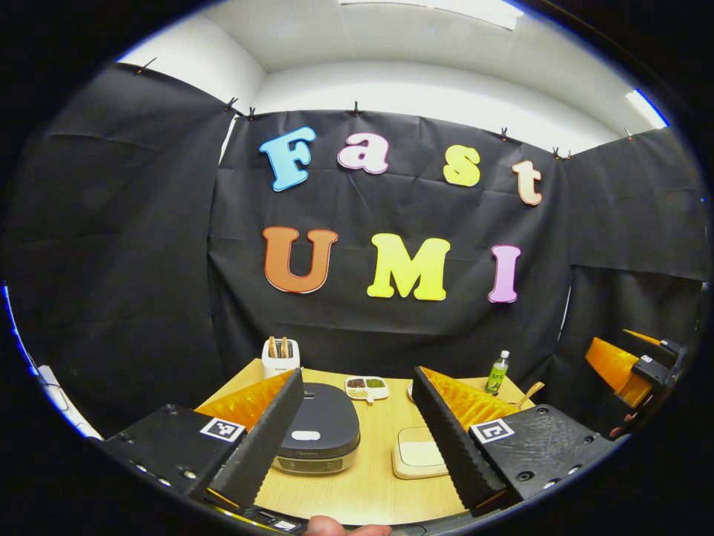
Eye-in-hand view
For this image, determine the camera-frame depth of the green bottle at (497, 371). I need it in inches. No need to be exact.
24 inches
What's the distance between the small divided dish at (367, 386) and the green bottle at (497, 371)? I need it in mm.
451 millimetres
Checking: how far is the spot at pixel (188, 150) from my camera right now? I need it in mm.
672 millimetres
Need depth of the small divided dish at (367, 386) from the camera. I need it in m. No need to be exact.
0.71 metres
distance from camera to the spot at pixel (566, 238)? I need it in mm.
822 millimetres
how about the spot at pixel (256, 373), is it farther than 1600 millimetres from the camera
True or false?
false
